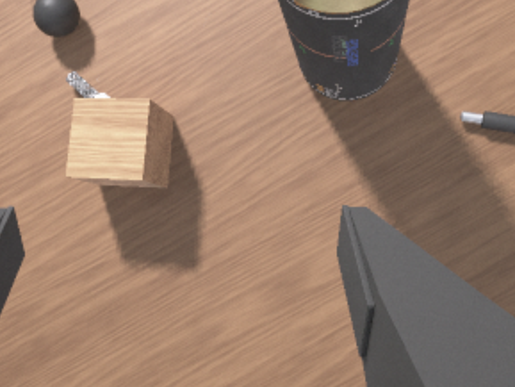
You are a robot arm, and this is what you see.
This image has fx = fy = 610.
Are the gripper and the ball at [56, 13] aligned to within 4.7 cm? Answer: no
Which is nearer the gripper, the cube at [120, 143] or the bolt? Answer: Should be the cube.
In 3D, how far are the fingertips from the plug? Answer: That's about 22.9 cm.
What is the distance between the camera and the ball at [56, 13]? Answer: Approximately 34.4 cm.
